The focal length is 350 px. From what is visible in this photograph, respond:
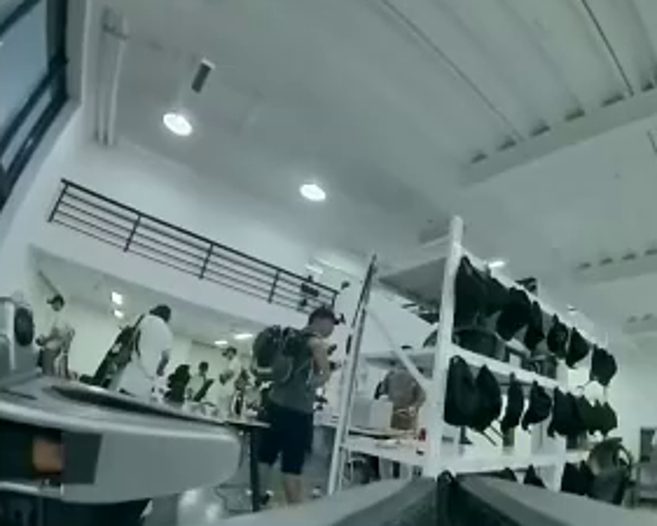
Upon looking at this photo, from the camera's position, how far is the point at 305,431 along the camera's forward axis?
99.14 inches

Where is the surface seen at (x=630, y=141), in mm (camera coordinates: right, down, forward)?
(1821, -847, 1648)

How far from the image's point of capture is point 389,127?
2.248m

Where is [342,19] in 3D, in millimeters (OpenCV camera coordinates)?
(7, -1254, 1697)

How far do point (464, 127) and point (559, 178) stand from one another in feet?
2.763

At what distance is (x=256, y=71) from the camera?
79.98 inches

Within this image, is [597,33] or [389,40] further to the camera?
[389,40]

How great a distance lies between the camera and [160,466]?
0.123 meters

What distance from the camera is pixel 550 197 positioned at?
93.98 inches

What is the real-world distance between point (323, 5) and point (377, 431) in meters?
3.006

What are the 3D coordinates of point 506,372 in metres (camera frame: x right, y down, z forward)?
(0.752, 0.479, 1.339)

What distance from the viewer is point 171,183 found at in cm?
644.4

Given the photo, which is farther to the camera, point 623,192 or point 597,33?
point 623,192

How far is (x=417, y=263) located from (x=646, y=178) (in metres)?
1.915

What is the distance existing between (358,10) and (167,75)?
436.3 cm

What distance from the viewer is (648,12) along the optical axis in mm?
1013

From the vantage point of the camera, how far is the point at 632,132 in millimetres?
1392

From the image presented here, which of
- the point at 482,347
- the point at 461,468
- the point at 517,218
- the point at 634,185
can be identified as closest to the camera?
the point at 461,468

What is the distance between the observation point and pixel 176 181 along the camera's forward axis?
649.1 cm

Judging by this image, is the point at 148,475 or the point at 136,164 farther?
the point at 136,164

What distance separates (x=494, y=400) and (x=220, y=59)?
2.267m

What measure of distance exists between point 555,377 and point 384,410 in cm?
159.2

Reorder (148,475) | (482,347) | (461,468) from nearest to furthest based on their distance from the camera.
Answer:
(148,475) → (461,468) → (482,347)
